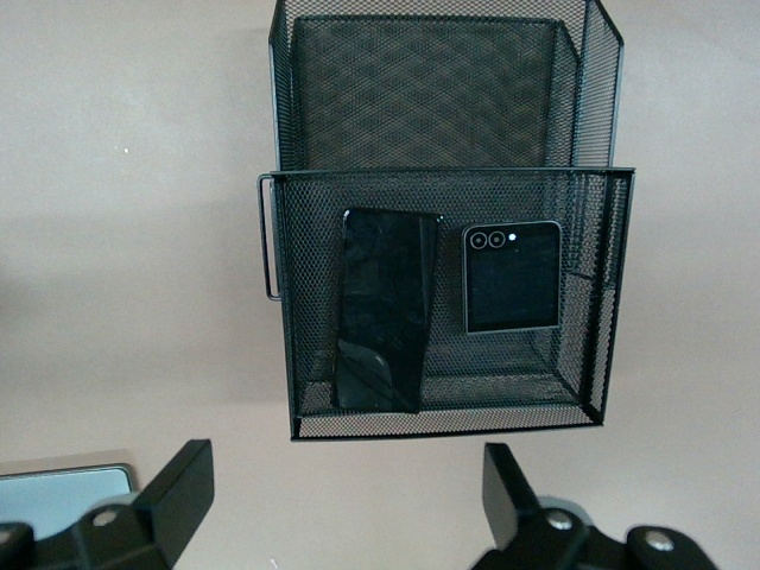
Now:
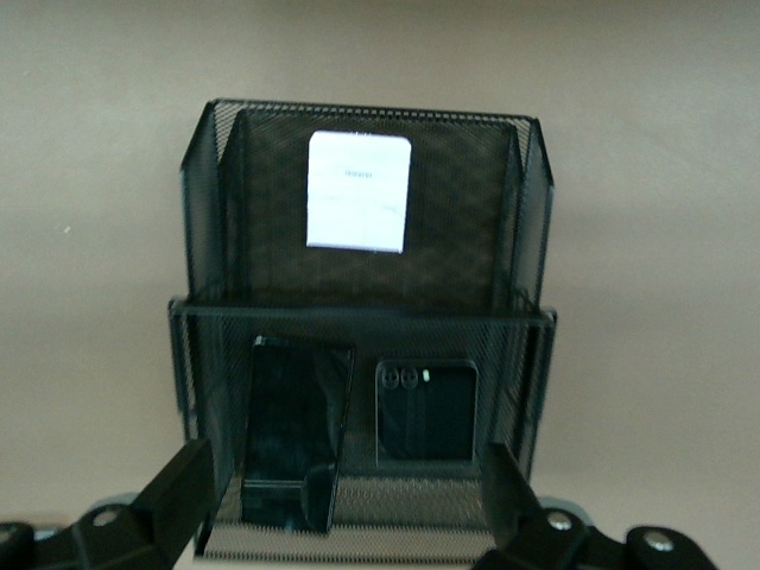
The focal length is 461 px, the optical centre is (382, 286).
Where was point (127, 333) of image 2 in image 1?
[187, 254]
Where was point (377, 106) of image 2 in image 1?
[428, 9]
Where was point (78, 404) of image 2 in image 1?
[139, 332]
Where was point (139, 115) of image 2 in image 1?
[196, 27]
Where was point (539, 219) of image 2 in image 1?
[608, 83]
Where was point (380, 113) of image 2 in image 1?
[432, 15]
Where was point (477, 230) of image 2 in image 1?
[528, 131]
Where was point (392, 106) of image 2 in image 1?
[442, 9]
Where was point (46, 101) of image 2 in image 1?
[103, 16]
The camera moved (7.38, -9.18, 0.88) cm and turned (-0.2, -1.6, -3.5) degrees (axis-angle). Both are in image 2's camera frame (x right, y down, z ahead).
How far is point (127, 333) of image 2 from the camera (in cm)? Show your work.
In image 1: (187, 254)
Lens distortion: small
With the camera's turn undone = (187, 254) rotated by (0.2, 1.6, 3.5) degrees = (204, 241)
Disparity in y = 241 - 333 = -92 px
Pixels from centre = 241 - 286 = -45 px
Depth = (focal length × move down - pixels from centre × move ahead) / disparity = (461 × (-9.18) - (-45) × 0.88) / (-92) = (-4231.98 - (-39.6)) / (-92) = -4192.38 / (-92) = 45.6 cm
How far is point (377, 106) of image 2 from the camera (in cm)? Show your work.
In image 1: (428, 9)
Lens distortion: small
With the camera's turn undone = (428, 9) rotated by (0.2, 1.6, 3.5) degrees = (458, 10)
Disparity in y = 10 - 106 = -96 px
Pixels from centre = 10 - 286 = -276 px
Depth = (focal length × move down - pixels from centre × move ahead) / disparity = (461 × (-9.18) - (-276) × 0.88) / (-96) = (-4231.98 - (-242.88)) / (-96) = -3989.1 / (-96) = 41.6 cm
